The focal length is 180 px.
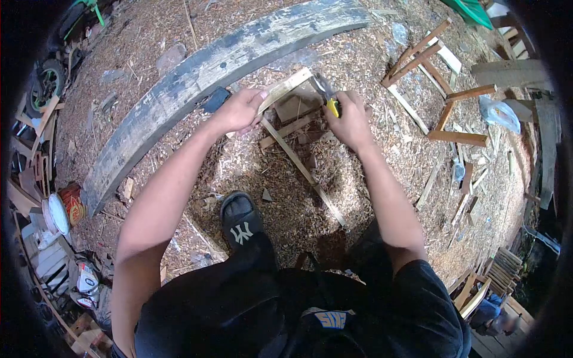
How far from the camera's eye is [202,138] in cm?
26.2

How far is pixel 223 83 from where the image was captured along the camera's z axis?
1.224ft

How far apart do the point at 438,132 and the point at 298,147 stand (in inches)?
17.06

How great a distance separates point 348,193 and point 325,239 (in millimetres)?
151

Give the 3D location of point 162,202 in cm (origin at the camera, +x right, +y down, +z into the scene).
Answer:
(-17.5, 2.5, 20.8)

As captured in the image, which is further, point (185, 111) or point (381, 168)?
point (185, 111)

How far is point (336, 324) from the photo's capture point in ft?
0.661

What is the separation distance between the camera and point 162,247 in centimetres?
21.2

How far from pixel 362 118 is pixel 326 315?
354 millimetres

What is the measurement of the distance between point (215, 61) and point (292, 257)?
1.858 feet

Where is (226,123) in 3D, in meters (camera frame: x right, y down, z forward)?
(-0.107, -0.105, 0.289)

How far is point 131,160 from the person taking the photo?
389mm

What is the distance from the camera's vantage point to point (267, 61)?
0.387 m

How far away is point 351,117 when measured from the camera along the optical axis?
13.06 inches

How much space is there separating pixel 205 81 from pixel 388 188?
44.7 centimetres

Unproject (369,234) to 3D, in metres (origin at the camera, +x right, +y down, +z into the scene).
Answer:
(0.253, 0.159, 0.525)

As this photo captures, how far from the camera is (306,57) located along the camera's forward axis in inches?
15.96

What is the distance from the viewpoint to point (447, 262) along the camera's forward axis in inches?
25.08

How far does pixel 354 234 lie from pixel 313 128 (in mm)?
339

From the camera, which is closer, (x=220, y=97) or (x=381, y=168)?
(x=381, y=168)
